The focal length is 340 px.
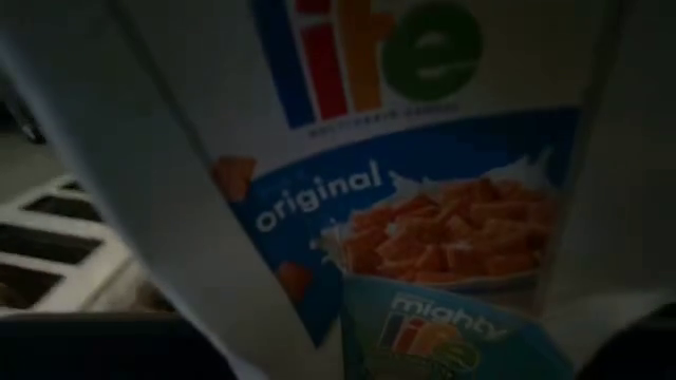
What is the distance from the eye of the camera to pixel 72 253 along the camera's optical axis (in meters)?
0.34

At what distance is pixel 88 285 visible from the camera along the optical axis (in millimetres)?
302

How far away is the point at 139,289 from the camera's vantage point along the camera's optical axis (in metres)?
0.31

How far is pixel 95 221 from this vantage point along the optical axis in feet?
1.25

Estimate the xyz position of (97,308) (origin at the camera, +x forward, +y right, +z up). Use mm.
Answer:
(285, -204, -98)

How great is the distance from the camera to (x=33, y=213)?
0.39 m

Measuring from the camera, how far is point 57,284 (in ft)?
0.99

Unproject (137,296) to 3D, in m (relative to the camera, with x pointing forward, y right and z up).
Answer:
(0.303, -0.181, -0.092)

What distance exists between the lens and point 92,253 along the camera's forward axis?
33.7cm

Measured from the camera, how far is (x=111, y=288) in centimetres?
30.3

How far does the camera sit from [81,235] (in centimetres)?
36.0

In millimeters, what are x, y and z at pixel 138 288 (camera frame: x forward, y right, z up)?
(309, -183, -87)
